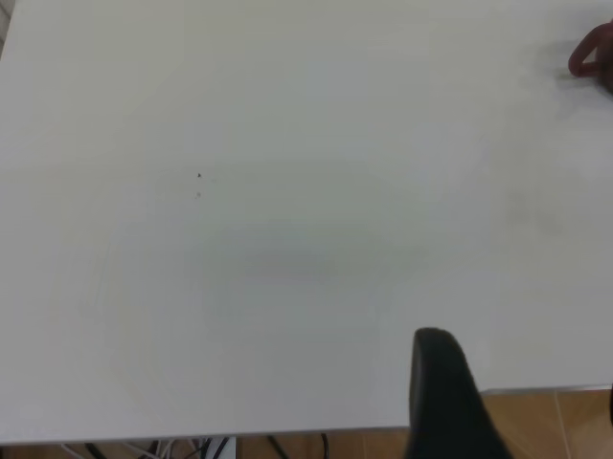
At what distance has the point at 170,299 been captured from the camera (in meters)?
0.484

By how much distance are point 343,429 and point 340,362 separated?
1.95 inches

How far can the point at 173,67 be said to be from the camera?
1.918 ft

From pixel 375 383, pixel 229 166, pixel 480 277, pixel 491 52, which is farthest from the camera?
pixel 491 52

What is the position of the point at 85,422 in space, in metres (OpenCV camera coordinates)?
(-0.171, 0.140, 0.445)

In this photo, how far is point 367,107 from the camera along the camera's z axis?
1.840 ft

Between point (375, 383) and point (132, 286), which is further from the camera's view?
point (132, 286)

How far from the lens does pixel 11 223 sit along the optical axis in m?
0.516

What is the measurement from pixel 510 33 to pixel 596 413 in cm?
101.6

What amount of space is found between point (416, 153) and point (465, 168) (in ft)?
0.150

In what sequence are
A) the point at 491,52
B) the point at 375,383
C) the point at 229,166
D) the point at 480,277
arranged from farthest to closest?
the point at 491,52, the point at 229,166, the point at 480,277, the point at 375,383

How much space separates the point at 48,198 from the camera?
0.525m

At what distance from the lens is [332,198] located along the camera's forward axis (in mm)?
521

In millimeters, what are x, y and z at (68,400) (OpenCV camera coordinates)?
(-187, 125, 452)

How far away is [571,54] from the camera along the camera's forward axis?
586 millimetres

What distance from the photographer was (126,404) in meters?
0.450

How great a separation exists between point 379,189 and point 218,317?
180 millimetres

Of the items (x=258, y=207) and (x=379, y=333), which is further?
(x=258, y=207)

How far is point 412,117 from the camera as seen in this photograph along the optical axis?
55.6 cm

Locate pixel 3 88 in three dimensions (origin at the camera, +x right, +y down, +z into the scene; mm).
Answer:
(-302, -145, 577)

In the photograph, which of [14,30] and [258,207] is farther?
[14,30]

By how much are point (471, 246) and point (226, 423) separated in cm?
24.6

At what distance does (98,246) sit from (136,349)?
10.0 cm
